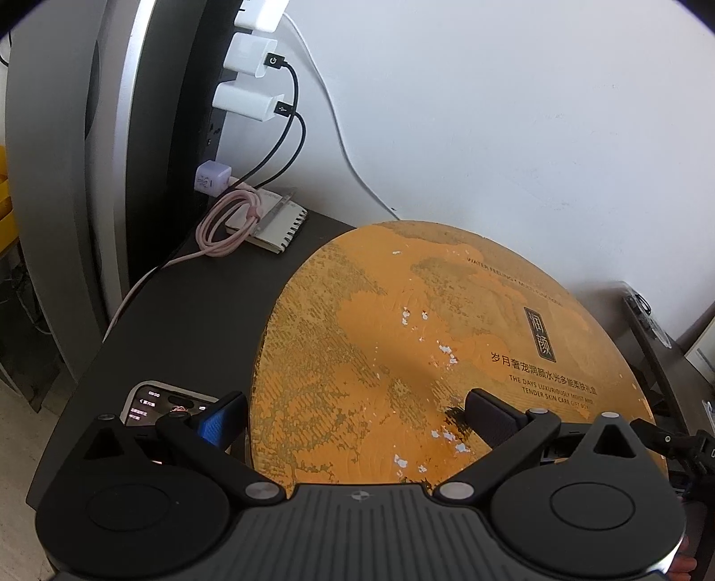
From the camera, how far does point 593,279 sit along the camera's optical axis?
502mm

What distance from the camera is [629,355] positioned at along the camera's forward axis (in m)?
0.624

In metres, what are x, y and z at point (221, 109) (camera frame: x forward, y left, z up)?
(0.294, 0.156, 0.224)

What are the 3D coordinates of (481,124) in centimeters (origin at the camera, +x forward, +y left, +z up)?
(36.5, -15.6, 24.7)

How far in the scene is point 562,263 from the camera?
0.491 meters

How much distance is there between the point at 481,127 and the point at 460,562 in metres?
0.455

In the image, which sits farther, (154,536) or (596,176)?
(596,176)

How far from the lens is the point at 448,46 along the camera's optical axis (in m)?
0.297

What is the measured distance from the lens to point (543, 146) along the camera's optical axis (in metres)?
0.370

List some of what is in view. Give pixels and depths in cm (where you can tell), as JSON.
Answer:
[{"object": "coiled pink cable", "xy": [223, 228]}, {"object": "dark desk", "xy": [187, 313], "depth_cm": 27.4}, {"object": "power strip", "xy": [214, 134], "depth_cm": 31.6}, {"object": "spiral notebook", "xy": [277, 223], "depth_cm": 39.2}, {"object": "phone", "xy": [165, 404]}]

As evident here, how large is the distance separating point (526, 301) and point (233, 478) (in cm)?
24.0

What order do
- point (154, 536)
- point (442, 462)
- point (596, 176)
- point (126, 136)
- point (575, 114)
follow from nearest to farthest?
point (154, 536) → point (442, 462) → point (126, 136) → point (575, 114) → point (596, 176)

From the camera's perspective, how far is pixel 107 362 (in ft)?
0.684

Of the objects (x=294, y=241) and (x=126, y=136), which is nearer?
(x=126, y=136)

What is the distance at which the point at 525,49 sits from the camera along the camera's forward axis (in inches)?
11.00

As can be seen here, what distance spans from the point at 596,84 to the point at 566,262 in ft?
0.999

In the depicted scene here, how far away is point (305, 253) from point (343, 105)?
20.1 cm

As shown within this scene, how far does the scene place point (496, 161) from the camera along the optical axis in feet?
1.305
